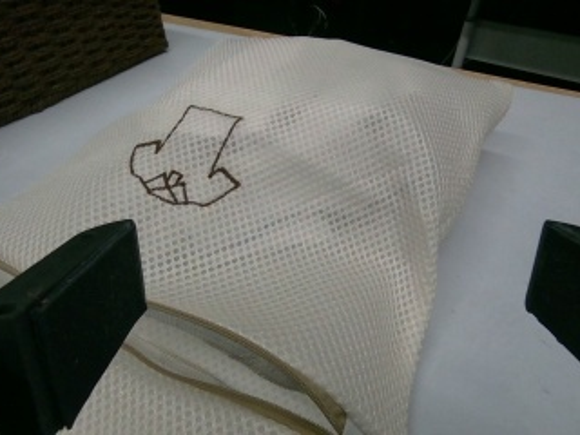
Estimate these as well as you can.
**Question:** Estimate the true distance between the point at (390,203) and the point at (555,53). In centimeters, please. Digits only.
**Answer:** 153.4

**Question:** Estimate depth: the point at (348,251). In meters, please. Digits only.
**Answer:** 0.220

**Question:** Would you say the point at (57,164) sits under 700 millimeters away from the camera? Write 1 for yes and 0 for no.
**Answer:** 1

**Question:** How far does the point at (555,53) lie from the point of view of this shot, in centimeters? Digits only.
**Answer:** 135.2

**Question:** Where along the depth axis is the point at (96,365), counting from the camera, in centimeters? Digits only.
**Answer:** 7.4

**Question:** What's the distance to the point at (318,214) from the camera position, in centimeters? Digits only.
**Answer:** 22.7

